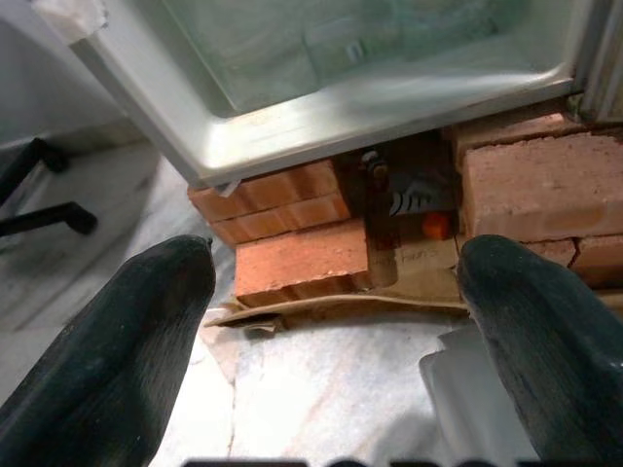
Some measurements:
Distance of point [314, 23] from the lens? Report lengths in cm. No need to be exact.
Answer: around 42 centimeters
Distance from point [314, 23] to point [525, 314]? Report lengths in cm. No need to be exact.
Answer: around 42 centimeters
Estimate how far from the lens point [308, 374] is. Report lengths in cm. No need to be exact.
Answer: around 56 centimeters
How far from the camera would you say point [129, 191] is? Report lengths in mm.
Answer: around 903 millimeters
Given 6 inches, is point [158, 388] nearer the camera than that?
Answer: yep
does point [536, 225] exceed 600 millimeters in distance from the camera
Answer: nope
